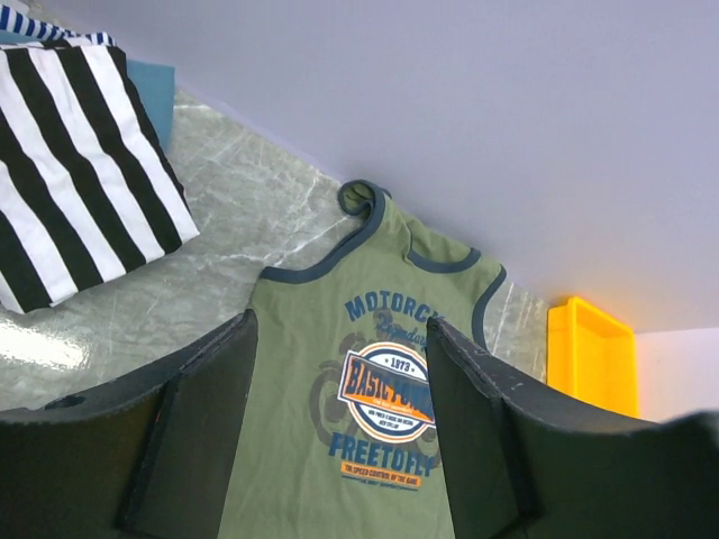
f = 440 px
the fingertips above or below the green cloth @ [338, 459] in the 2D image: above
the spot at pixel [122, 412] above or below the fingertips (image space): below
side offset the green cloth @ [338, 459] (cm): left 1.8
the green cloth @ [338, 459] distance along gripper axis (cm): 8.0
